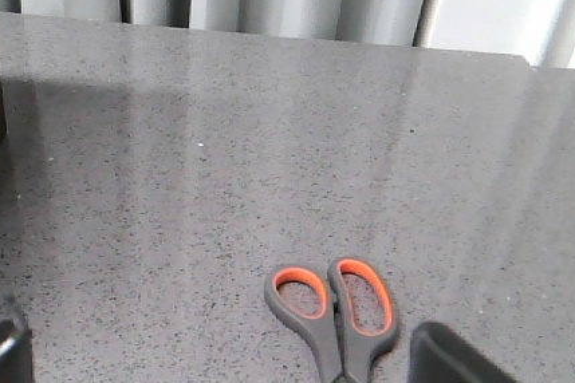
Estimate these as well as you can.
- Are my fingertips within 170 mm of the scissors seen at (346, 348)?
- No.
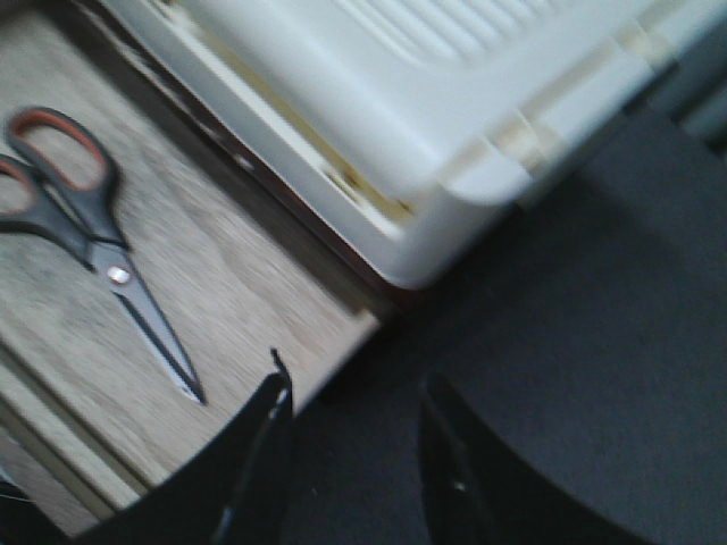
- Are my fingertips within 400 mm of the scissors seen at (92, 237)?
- Yes.
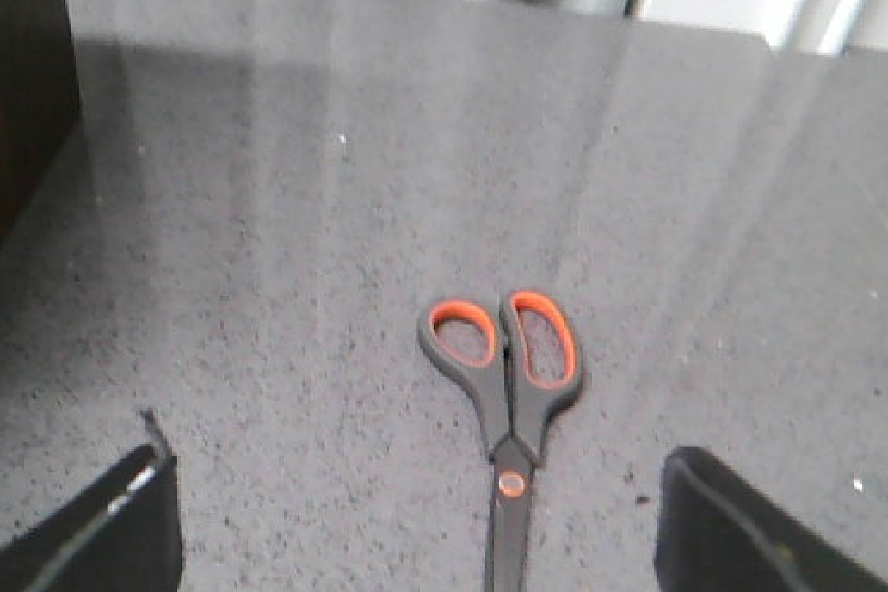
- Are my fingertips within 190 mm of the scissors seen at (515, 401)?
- No.
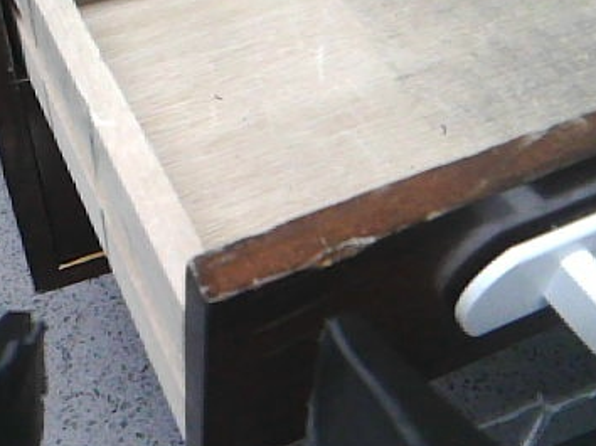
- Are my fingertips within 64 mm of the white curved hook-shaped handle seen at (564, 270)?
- No.
